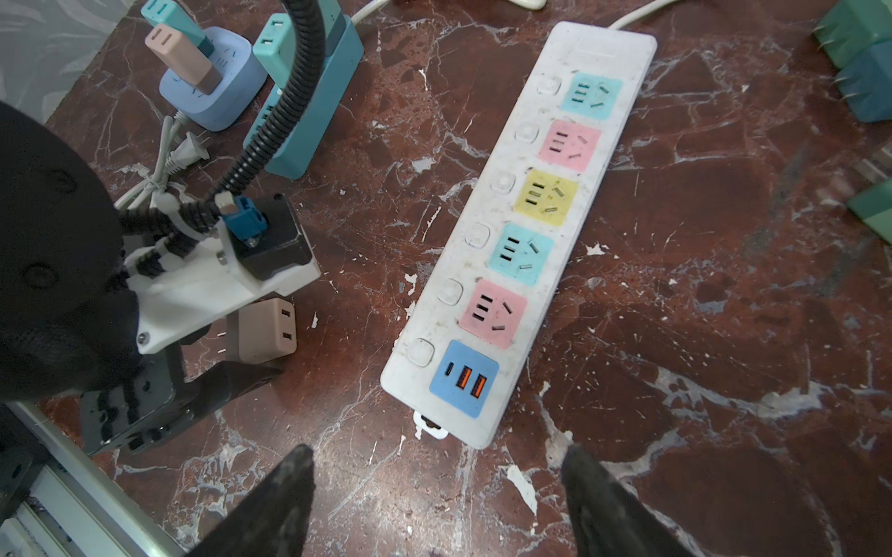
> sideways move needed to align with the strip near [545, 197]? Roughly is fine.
right 8 cm
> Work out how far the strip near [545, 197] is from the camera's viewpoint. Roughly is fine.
22 cm
